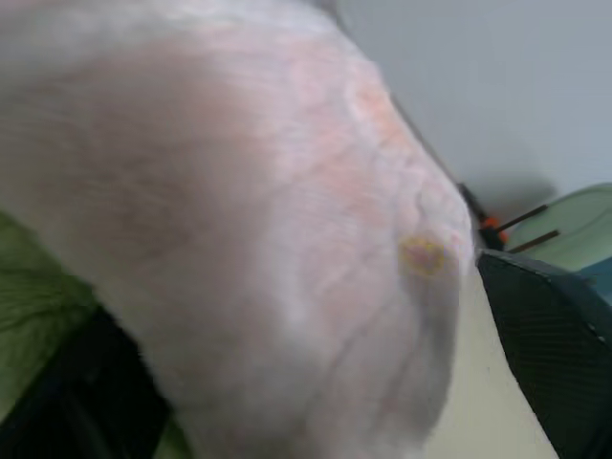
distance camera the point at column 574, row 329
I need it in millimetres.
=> Roughly 63 millimetres.
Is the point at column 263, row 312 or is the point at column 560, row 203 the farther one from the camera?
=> Probably the point at column 560, row 203.
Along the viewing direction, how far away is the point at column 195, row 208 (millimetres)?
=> Depth: 65 millimetres.
